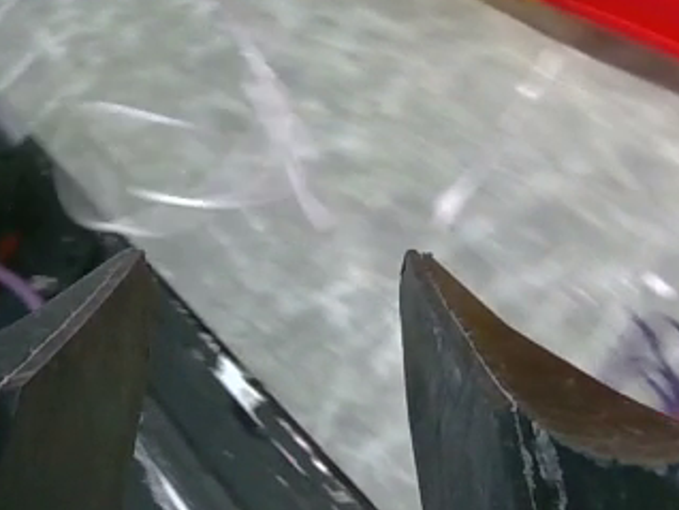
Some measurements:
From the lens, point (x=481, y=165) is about 14 in away.
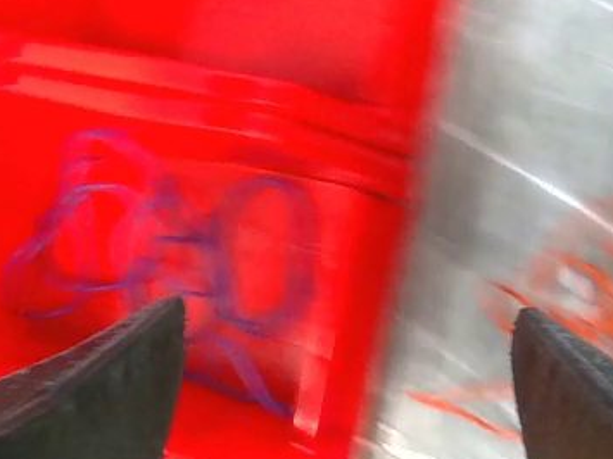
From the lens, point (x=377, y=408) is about 11 in away.
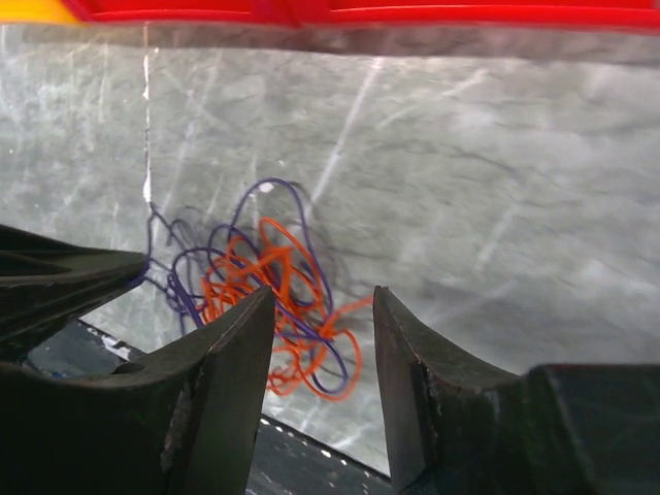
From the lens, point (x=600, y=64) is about 5 in away.
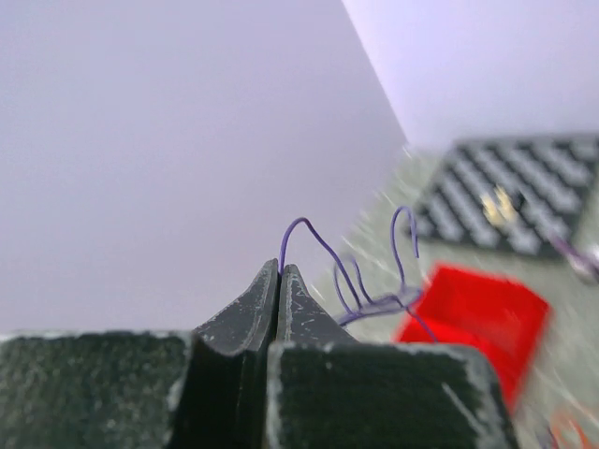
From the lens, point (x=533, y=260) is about 26 in away.
